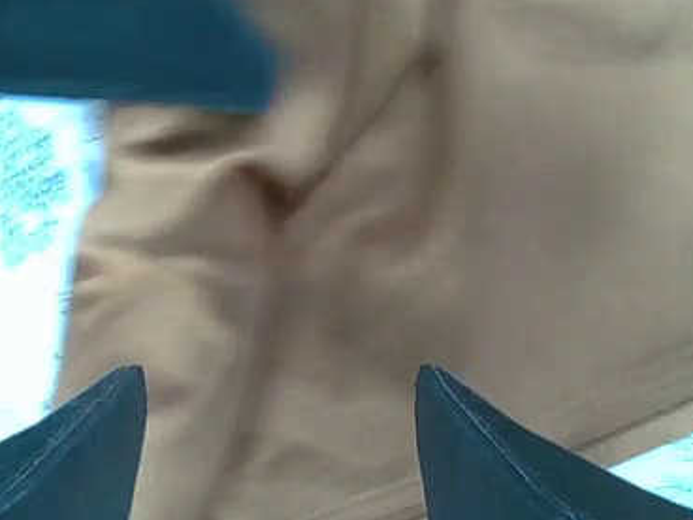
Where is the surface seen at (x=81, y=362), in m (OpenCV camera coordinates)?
(-0.072, 0.028, 0.196)

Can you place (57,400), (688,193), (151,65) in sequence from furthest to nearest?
(57,400) → (688,193) → (151,65)

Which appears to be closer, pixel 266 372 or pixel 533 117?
pixel 533 117

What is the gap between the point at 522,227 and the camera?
0.19m

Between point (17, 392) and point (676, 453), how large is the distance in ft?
0.65

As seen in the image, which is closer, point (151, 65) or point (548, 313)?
point (151, 65)

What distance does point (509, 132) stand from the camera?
187 mm

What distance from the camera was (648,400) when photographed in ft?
0.62

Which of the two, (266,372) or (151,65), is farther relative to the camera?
(266,372)

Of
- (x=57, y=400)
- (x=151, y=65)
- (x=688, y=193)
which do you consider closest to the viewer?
(x=151, y=65)

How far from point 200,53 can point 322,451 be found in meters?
0.12

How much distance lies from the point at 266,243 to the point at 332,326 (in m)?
0.03

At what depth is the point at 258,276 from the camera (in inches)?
7.49

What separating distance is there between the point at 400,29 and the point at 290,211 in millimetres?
54

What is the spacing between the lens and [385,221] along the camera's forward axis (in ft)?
0.64

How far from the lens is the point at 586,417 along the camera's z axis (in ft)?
0.63

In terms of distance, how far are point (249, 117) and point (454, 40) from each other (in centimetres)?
5.7

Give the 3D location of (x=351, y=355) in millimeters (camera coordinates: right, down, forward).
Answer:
(1, 26, 204)

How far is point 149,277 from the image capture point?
0.18 m

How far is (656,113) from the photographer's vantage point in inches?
7.05

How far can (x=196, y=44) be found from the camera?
15.0 centimetres

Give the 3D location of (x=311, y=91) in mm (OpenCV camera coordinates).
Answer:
(-9, -40, 178)

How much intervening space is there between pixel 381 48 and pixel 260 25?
0.03 m
